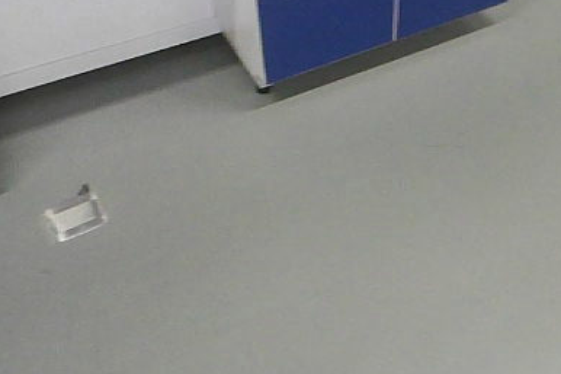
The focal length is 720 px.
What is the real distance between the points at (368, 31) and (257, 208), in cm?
59.3
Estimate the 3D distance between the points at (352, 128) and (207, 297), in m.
0.624
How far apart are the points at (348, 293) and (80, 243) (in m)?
0.641
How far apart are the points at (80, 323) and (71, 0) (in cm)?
87.4
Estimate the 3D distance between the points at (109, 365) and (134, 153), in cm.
61.0
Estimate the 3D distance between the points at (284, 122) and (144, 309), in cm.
65.0
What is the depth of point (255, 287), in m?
1.568
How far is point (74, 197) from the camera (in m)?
1.759
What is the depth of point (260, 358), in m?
1.449
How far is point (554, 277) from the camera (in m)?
1.566
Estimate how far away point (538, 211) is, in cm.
168.9
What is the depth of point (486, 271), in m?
1.578
